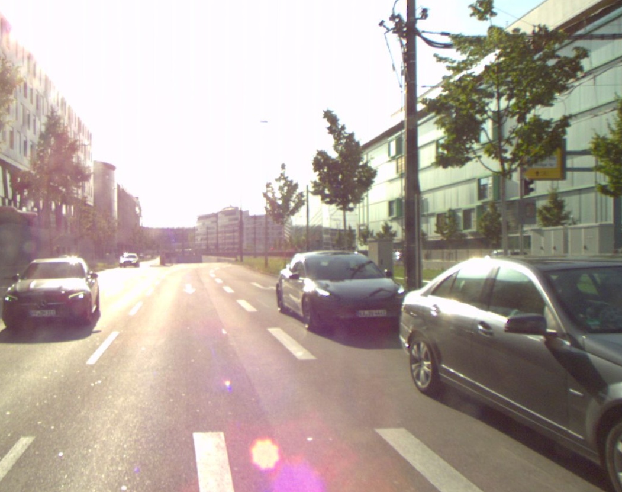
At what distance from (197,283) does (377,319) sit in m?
16.6

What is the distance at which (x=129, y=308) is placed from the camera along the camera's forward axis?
14886 mm

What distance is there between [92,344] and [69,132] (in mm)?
31657

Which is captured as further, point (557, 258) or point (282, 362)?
point (557, 258)

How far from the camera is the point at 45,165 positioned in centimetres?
3240

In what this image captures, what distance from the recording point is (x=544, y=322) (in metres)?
6.14

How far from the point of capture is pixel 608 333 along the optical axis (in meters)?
4.89

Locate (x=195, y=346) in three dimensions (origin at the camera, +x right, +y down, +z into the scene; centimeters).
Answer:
(-206, 174, 907)

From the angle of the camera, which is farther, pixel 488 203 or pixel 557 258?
pixel 488 203

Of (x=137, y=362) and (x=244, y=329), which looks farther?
(x=244, y=329)

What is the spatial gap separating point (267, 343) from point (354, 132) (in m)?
13.1

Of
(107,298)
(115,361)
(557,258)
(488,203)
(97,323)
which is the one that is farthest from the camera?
(488,203)

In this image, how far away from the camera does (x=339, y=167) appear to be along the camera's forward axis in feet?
68.1

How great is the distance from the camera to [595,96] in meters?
57.7

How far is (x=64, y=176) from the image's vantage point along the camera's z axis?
3352cm

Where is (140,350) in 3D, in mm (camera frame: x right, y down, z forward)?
(-2911, 1776, 8680)

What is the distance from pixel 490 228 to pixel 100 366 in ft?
195

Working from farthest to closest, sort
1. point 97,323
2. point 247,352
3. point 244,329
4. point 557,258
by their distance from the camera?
point 557,258
point 97,323
point 244,329
point 247,352

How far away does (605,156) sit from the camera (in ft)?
76.9

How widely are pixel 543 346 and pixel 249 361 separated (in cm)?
473

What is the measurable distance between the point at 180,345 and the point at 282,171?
24.7 metres

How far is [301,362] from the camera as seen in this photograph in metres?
7.95

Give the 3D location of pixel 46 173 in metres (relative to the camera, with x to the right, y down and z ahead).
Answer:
(-17.96, -4.96, 33.39)
